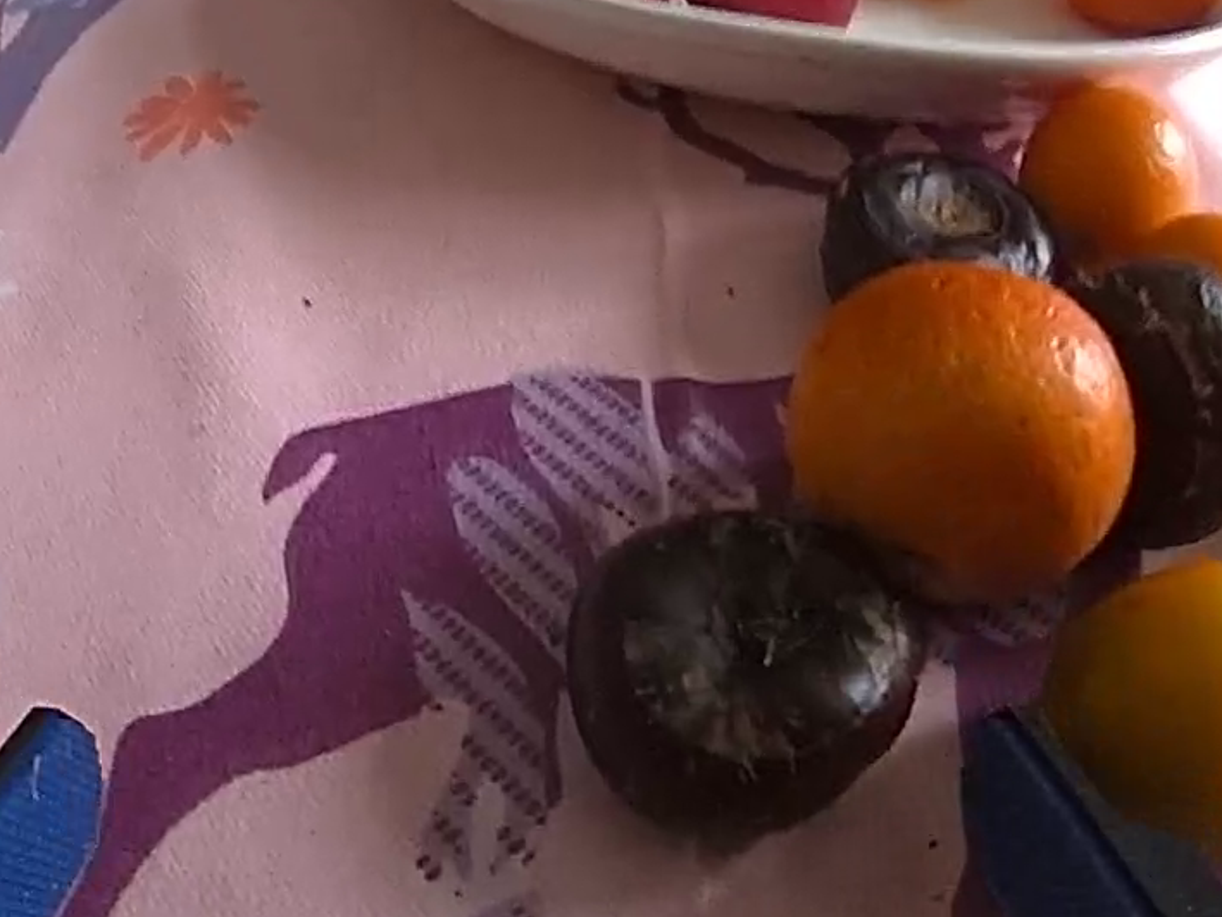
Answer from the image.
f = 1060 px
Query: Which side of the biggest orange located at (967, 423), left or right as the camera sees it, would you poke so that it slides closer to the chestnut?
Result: Right.
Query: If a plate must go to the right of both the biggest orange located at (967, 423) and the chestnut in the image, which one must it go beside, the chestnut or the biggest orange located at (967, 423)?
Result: The biggest orange.
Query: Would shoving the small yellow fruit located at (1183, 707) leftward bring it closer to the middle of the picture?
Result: Yes.
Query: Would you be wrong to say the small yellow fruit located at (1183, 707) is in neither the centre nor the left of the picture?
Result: No.
